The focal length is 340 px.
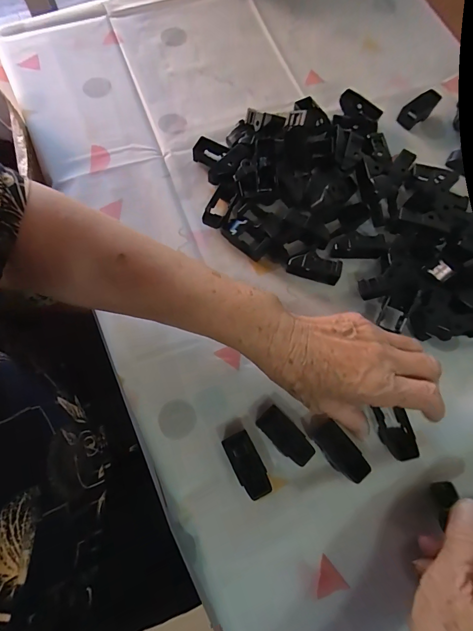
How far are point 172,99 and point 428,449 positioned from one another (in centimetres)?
44.9

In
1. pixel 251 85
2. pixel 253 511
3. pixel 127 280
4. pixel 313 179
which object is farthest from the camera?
pixel 251 85

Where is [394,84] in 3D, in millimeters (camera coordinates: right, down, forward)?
(190, -278, 412)

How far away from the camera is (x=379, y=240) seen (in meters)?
0.34

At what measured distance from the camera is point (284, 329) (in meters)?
0.25

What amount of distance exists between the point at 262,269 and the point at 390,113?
247 mm

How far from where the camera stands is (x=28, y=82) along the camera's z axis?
0.40m

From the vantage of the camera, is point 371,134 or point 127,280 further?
point 371,134

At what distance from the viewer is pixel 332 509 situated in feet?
0.90

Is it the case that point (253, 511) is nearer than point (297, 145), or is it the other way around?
point (253, 511)

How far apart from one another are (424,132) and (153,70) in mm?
328

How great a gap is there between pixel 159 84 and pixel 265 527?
0.47 metres

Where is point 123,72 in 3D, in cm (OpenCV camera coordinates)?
(-13.4, -28.6, 40.4)

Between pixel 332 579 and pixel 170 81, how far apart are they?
1.726 feet

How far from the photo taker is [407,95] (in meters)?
0.41

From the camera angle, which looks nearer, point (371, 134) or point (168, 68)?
point (371, 134)

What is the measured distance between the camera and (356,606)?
256mm

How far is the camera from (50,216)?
0.23 m

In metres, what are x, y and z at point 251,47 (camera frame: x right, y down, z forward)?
(0.018, -0.336, 0.429)

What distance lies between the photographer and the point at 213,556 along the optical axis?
0.27 metres

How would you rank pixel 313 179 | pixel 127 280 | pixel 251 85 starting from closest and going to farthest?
pixel 127 280
pixel 313 179
pixel 251 85

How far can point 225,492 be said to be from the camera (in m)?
0.28

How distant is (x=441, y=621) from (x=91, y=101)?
1.784 feet
